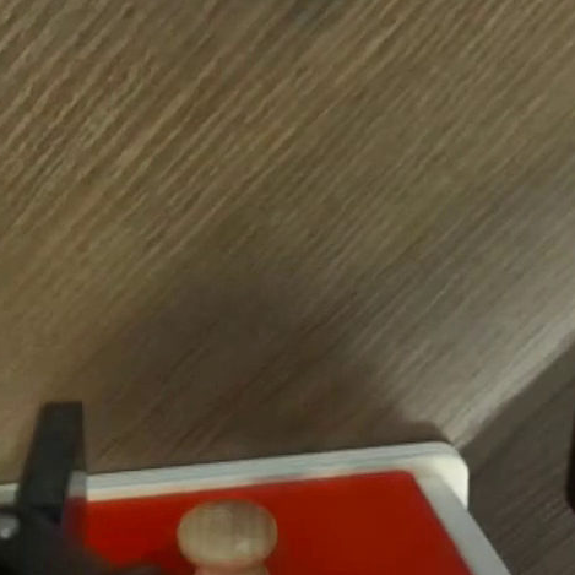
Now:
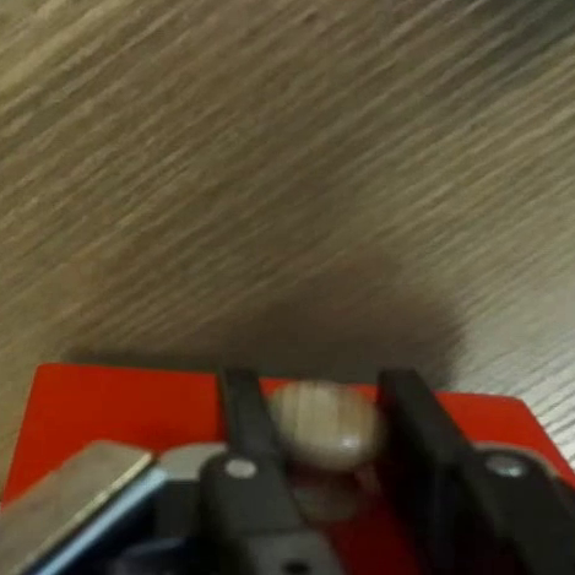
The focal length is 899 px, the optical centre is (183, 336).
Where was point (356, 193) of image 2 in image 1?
[213, 152]
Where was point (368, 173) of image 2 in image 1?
[218, 133]
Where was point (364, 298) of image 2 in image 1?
[247, 244]
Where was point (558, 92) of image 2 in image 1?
[365, 24]
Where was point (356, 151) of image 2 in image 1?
[202, 116]
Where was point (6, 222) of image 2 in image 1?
out of view
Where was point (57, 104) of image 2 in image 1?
out of view
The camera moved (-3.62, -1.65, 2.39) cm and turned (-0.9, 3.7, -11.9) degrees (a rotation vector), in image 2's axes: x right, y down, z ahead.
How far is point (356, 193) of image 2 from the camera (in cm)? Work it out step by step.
In image 1: (213, 152)
Lens distortion: small
With the camera's turn undone = (213, 152) rotated by (0.9, -3.7, 11.9) degrees = (194, 142)
Parallax in x = 194 - 356 = -162 px
Pixels from centre = 194 - 183 = 11 px
Depth = (focal length * move right - pixels from centre * move ahead) / parallax = (899 * (-3.62) - 11 * 2.39) / (-162) = (-3254.38 - 26.29) / (-162) = -3280.67 / (-162) = 20.3 cm
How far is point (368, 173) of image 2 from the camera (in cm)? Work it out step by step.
In image 1: (218, 133)
Lens distortion: small
With the camera's turn undone = (218, 133) rotated by (0.9, -3.7, 11.9) degrees = (203, 124)
Parallax in x = 203 - 368 = -165 px
Pixels from centre = 203 - 183 = 20 px
Depth = (focal length * move right - pixels from centre * move ahead) / parallax = (899 * (-3.62) - 20 * 2.39) / (-165) = (-3254.38 - 47.8) / (-165) = -3302.18 / (-165) = 20.0 cm
